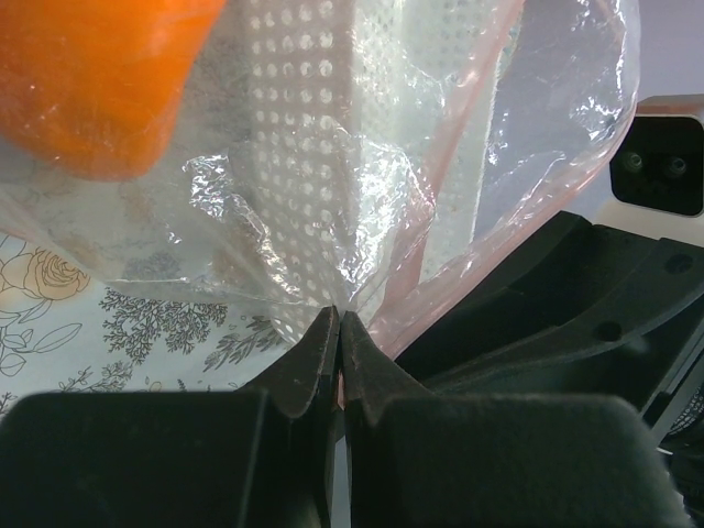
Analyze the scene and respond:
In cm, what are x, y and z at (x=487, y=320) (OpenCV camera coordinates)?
(5.8, 2.1, 17.4)

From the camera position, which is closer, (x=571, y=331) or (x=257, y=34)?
(x=571, y=331)

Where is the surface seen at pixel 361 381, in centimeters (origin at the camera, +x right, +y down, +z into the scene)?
(0.4, 2.2, 8.5)

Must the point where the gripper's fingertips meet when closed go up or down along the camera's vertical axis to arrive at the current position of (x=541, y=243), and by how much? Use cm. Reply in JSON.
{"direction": "up", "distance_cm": 2.9}

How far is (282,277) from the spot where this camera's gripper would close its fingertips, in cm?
11.9

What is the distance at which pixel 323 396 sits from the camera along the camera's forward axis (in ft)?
0.265

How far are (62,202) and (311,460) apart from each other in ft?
0.565

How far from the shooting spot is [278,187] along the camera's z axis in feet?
0.770

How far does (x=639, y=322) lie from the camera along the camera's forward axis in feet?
0.447

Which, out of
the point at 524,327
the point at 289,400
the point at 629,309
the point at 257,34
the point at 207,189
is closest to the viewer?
the point at 289,400

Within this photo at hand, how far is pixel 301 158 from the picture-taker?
215mm

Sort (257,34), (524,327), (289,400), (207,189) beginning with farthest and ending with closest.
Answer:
(207,189), (257,34), (524,327), (289,400)

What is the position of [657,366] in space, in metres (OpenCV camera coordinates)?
(0.105, 0.033, 0.143)

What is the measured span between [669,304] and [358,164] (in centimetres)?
12.9

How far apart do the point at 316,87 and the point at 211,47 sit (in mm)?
60

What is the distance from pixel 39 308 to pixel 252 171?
12.4cm

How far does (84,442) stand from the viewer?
3.1cm

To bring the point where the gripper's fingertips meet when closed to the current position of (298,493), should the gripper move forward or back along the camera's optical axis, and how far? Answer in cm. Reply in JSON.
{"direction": "back", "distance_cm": 9.4}

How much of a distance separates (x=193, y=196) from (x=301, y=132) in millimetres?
69

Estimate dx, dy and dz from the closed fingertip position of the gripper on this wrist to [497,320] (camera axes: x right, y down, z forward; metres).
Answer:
(0.064, 0.003, 0.025)

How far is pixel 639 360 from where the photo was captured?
0.482 ft

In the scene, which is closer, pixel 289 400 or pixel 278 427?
pixel 278 427

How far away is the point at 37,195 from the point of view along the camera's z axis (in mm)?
165

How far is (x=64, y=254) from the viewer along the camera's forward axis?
0.588ft

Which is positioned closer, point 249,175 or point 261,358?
point 249,175

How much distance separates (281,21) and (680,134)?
6.78 inches

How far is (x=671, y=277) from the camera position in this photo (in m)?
0.141
